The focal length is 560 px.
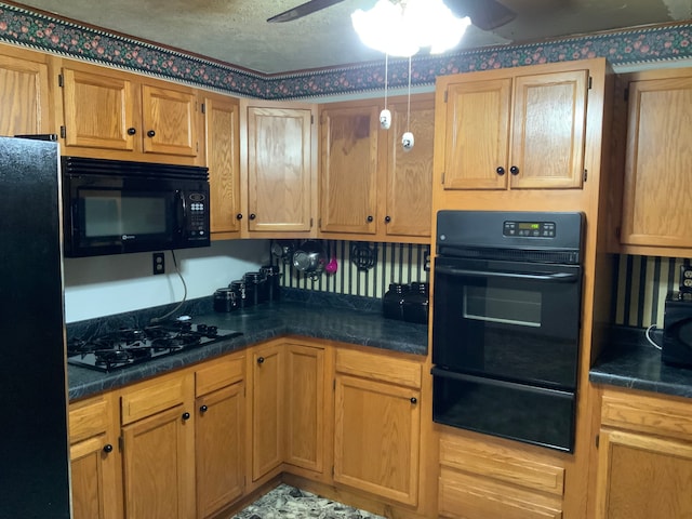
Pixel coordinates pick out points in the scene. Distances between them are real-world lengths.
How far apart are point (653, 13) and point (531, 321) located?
4.51 feet

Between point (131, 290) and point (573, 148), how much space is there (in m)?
2.23

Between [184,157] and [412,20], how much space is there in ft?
5.13

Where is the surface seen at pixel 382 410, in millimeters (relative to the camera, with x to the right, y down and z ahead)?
(180, 749, 2760)

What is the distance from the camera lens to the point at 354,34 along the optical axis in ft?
8.66

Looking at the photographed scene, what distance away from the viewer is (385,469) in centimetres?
278

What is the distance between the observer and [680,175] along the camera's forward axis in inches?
91.5

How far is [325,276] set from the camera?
357 cm

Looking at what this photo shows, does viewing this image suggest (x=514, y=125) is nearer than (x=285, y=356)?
Yes

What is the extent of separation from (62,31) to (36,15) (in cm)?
13

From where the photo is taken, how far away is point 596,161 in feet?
7.15

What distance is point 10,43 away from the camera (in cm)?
233

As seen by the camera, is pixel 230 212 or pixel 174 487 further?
pixel 230 212

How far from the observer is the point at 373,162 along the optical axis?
9.88 feet

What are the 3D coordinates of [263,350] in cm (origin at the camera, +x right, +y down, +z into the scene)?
(-43, 47, 287)

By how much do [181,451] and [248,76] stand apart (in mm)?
2254

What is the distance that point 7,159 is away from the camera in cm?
104

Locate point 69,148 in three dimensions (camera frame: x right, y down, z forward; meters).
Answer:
(-1.13, -0.45, 2.28)

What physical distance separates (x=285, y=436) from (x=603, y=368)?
1686mm

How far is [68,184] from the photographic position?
2.22m
